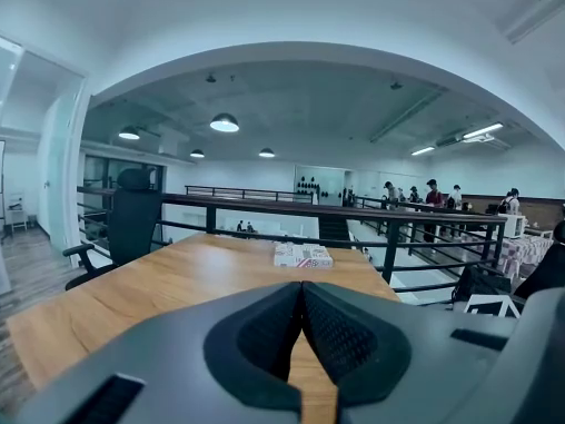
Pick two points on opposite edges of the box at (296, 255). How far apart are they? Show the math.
Physical size ≈ 25.6 cm
Edges: (274, 255), (329, 255)
Apparent size = 329 − 274 = 55 px
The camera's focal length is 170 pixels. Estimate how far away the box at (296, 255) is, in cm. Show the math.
Distance = focal length × physical size ÷ apparent size = 170 × 25.6 ÷ 55 = 79.1 cm
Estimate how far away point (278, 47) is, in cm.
108.8
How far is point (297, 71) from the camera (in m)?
3.15
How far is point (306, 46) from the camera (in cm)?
107.2
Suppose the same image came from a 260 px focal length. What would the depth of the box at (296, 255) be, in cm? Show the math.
Distance = focal length × physical size ÷ apparent size = 260 × 25.6 ÷ 55 = 121.0 cm
